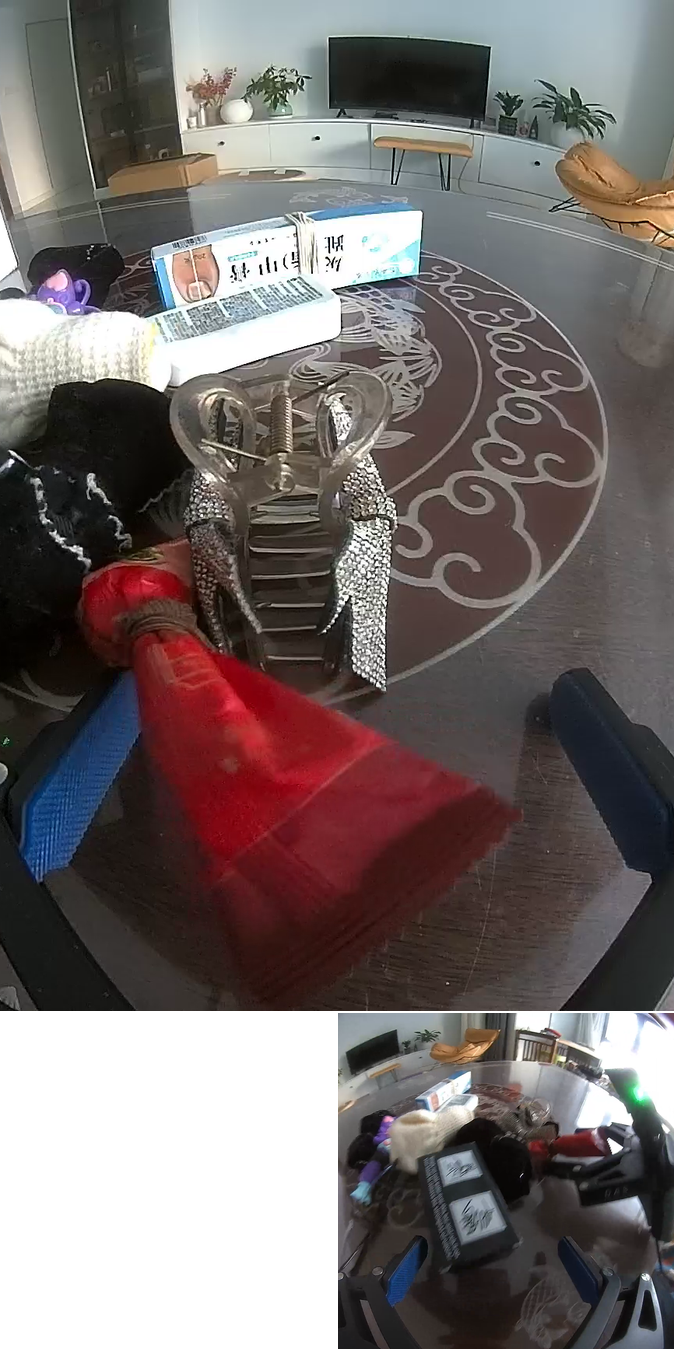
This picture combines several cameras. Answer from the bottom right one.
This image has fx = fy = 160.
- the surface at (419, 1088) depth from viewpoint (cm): 32.1
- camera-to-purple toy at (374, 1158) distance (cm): 13.9
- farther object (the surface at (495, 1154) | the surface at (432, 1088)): surface at (432, 1088)
